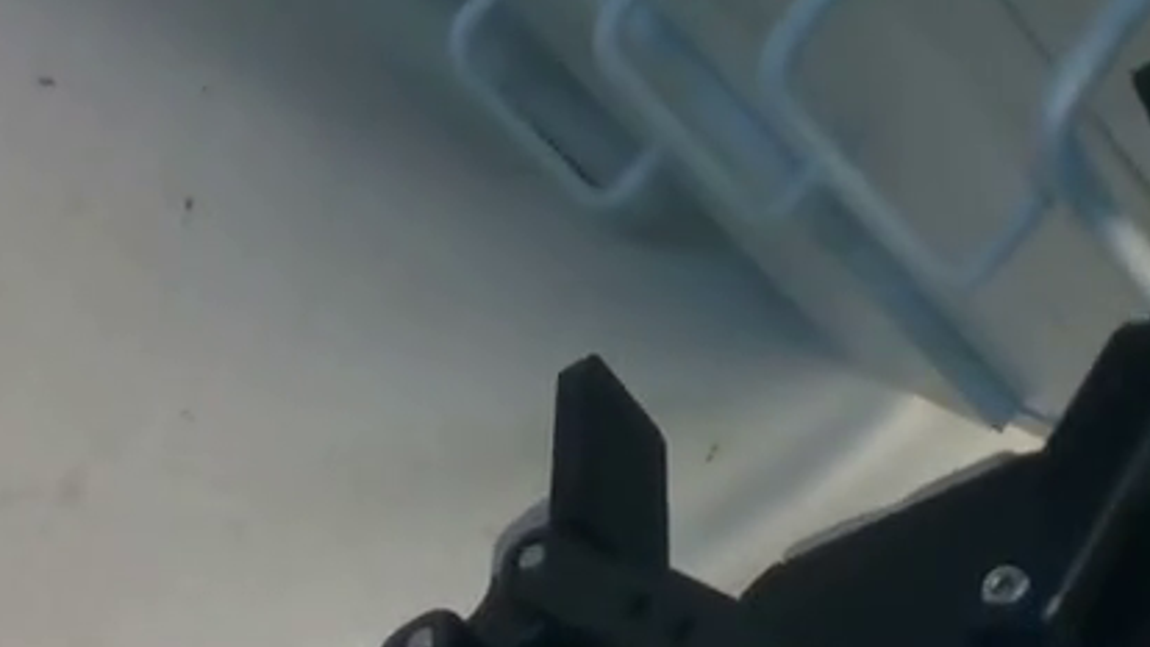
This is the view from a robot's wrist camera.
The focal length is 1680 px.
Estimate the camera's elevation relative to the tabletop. It's 48.0 cm up.
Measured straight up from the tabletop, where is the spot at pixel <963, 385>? Its height is 9.1 cm.
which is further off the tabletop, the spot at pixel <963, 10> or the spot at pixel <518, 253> It's the spot at pixel <963, 10>.
